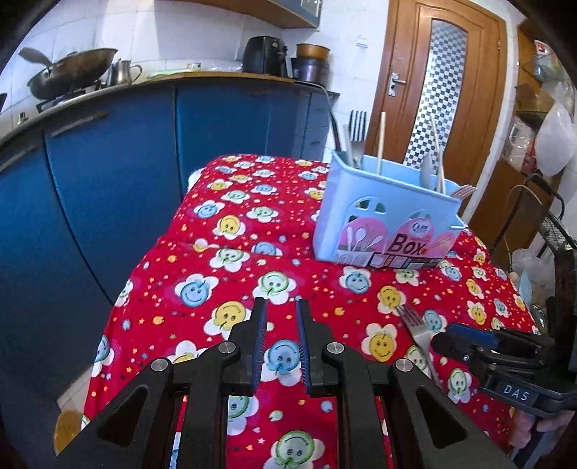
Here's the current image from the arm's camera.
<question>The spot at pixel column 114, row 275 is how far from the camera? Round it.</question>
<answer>Around 0.55 m.</answer>
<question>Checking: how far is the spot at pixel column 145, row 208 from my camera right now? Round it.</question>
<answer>It's roughly 0.57 m from the lens.</answer>
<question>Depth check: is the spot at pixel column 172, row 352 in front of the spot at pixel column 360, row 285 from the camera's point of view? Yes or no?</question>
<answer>Yes.</answer>
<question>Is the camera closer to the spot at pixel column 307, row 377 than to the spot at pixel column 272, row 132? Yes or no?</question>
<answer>Yes.</answer>
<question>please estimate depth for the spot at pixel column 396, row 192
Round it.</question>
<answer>Roughly 0.18 m from the viewpoint.</answer>
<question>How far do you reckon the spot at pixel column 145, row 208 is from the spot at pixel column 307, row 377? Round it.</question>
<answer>~0.67 m</answer>
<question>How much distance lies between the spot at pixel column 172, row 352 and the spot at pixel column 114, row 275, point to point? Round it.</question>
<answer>They're about 0.60 m apart.</answer>
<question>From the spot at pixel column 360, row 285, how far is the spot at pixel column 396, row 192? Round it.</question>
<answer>I'd say 0.10 m.</answer>
